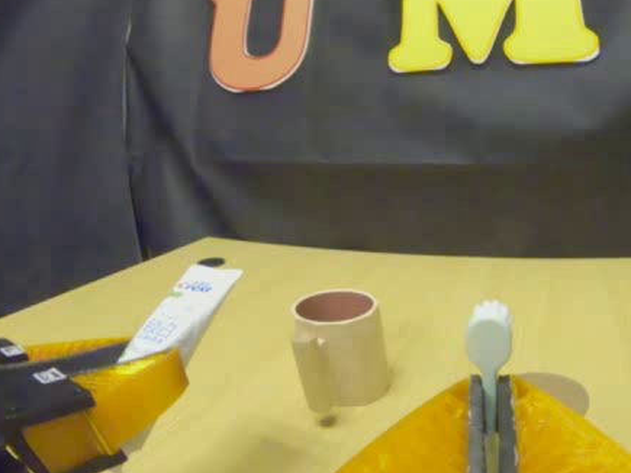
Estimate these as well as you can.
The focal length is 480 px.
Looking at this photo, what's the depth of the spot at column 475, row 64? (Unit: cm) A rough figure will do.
67 cm
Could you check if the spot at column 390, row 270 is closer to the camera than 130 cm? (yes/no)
yes
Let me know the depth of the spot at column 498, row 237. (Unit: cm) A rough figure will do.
72 cm
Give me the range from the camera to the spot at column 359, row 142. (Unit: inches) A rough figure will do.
32 in
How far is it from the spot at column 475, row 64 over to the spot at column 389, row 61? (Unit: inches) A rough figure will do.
6 in
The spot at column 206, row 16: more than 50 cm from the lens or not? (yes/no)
yes
